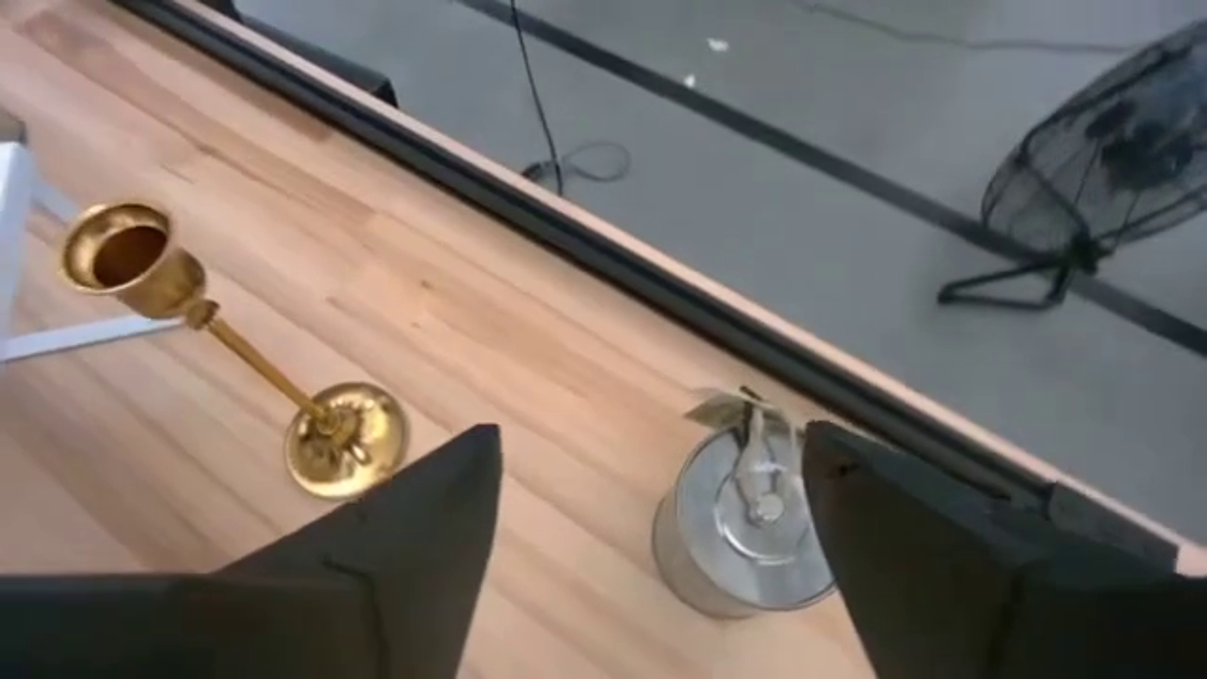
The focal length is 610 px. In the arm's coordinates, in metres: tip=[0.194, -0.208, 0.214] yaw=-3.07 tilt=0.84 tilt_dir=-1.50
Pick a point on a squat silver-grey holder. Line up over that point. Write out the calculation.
Squat silver-grey holder: at (740, 557)
Spot straight below the gripper: (619, 588)
Offset right in the picture ≈ 0.046 m
Offset up in the picture ≈ 0.004 m
Picture right, in the arm's axes = (cos(yaw), sin(yaw)) = (cos(-3.07), sin(-3.07)) = (-0.997, -0.072)
Picture up, in the arm's axes = (-sin(yaw), cos(yaw)) = (0.072, -0.997)
Move = offset right × picture right + offset up × picture up = 0.046 × (-0.997, -0.072) + 0.004 × (0.072, -0.997) = (-0.046, -0.007) m
Goal = tip + move = (0.194, -0.208) + (-0.046, -0.007) = (0.148, -0.215) m
Distance to move = √((-0.046)² + (-0.007)²) = 0.047 m
Already lined up (within 0.02 m)? 0.047 ≥ 0.02, so no
